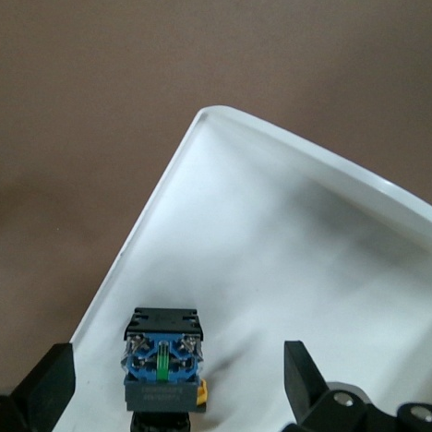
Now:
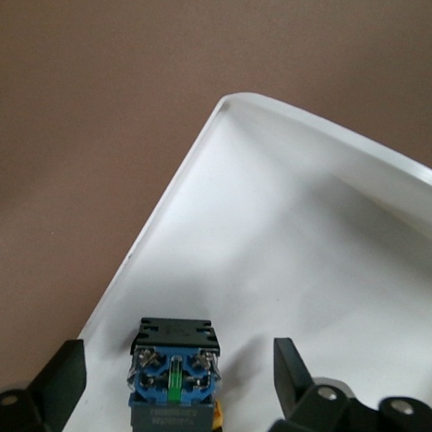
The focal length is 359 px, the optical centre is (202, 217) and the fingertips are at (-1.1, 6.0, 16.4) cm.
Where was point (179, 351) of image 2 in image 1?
[166, 337]
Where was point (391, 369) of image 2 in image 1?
[363, 353]
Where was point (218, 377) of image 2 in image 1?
[200, 358]
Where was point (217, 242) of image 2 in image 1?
[202, 240]
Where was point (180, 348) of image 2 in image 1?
[167, 334]
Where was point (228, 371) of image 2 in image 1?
[213, 355]
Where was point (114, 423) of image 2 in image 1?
[112, 399]
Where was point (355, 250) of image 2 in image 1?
[331, 246]
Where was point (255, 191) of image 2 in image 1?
[235, 194]
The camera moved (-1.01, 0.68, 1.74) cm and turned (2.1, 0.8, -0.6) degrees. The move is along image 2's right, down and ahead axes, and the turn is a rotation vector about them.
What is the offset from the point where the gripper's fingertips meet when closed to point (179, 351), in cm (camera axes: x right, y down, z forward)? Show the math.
In image 1: (166, 337)
Lens distortion: small
With the camera's turn undone = (166, 337) rotated by (-2.1, -0.8, 0.6) degrees = (159, 352)
Shift in x = 159 − 179 = -20 px
Pixels from centre = 159 − 202 = -43 px
Depth = (focal length × move right − pixels from centre × move ahead) ÷ shift = (359 × (-1.01) − (-43) × 1.74) ÷ (-20) = (-362.59 − (-74.82)) ÷ (-20) = -287.77 ÷ (-20) = 14.4 cm
Right of the camera = (x − centre x) × depth ÷ focal length = (179 − 202) × 14.4 ÷ 359 = -0.9 cm
Down from the camera = (y − centre y) × depth ÷ focal length = (351 − 217) × 14.4 ÷ 359 = 5.4 cm
Offset = (right, down, depth) − fingertips = (-0.9, 5.4, 14.4) − (-1.1, 6.0, 16.4) = (0.2, -0.6, -2.0) cm
Between the fingers? yes
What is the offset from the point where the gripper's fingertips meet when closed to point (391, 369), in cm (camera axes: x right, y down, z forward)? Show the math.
In image 1: (363, 353)
Lens distortion: small
With the camera's turn undone = (363, 353) rotated by (-2.1, -0.8, 0.6) degrees = (358, 369)
Shift in x = 358 − 391 = -33 px
Pixels from centre = 358 − 202 = 156 px
Depth = (focal length × move right − pixels from centre × move ahead) ÷ shift = (359 × (-1.01) − 156 × 1.74) ÷ (-33) = (-362.59 − 271.44) ÷ (-33) = -634.03 ÷ (-33) = 19.2 cm
Right of the camera ≈ 10.3 cm
Down from the camera ≈ 8.3 cm
Offset = (right, down, depth) − fingertips = (10.3, 8.3, 19.2) − (-1.1, 6.0, 16.4) = (11.4, 2.3, 2.8) cm
Between the fingers? no
